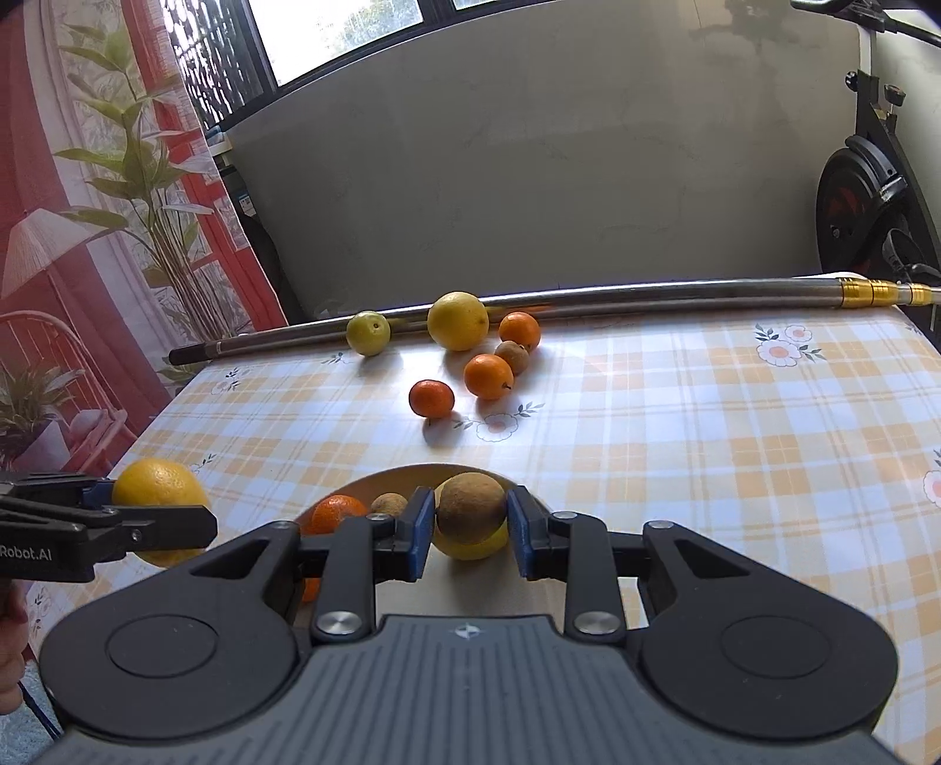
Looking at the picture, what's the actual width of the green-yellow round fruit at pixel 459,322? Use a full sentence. Edge to edge, the green-yellow round fruit at pixel 459,322 spans 57mm.
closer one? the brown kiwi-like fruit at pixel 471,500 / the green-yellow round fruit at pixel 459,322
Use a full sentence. Comparing the brown kiwi-like fruit at pixel 471,500 with the green-yellow round fruit at pixel 459,322, the nearer to the camera is the brown kiwi-like fruit.
